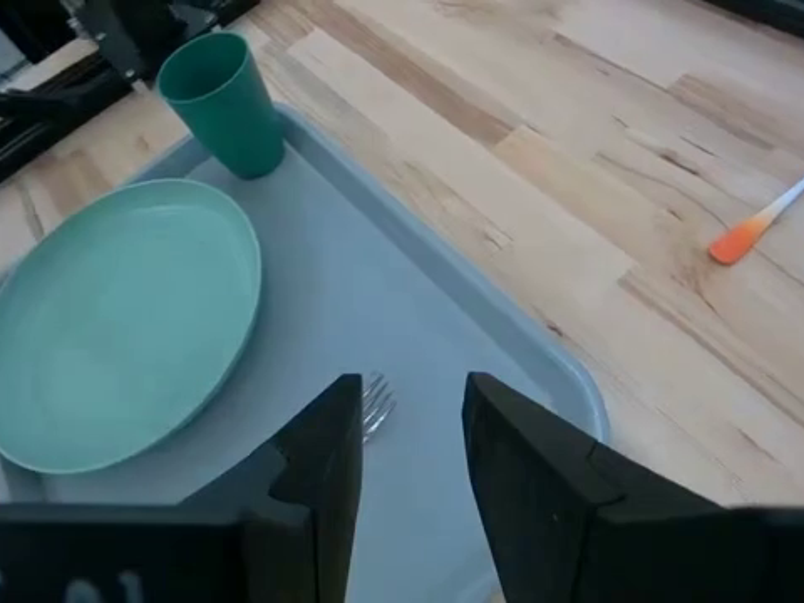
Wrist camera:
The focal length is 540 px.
the cup at (223, 106) span across: 69 millimeters.
sensor-to-cup at (223, 106) distance: 413 millimeters.
